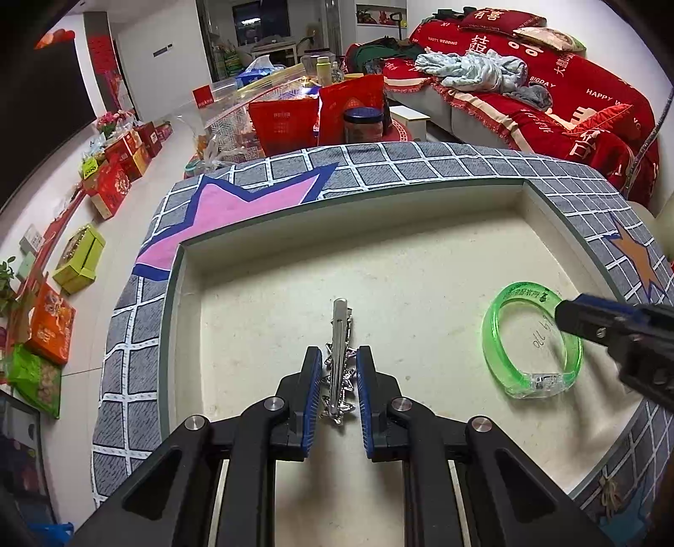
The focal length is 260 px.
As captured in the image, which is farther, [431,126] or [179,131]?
[179,131]

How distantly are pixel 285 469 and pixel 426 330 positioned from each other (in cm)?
10.6

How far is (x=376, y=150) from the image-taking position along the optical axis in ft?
0.866

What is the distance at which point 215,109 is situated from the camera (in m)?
0.526

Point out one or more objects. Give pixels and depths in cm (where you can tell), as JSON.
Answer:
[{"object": "green translucent bangle", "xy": [531, 340]}, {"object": "red sofa", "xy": [546, 83]}, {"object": "silver hair clip", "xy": [339, 357], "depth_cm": 12.7}, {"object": "cream tray", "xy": [421, 260], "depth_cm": 16.9}, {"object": "floor", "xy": [121, 270], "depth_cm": 98.3}, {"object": "pink star", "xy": [235, 205], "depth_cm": 22.7}]

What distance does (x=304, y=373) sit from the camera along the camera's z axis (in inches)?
3.63

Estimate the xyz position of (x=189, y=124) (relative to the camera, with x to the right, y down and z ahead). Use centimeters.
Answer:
(-41.2, -44.9, 51.7)

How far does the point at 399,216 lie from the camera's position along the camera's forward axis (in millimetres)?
176

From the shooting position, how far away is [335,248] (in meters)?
0.176

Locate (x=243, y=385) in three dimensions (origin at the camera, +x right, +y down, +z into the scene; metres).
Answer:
(-0.053, 0.053, 0.129)

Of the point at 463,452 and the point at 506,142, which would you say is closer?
the point at 463,452

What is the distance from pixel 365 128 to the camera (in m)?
0.511

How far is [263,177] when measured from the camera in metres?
0.249

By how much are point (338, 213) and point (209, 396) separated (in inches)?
5.43

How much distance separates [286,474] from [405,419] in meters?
0.077

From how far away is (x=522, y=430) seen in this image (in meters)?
0.100

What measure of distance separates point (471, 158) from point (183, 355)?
346 mm

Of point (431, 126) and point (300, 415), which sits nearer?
point (300, 415)
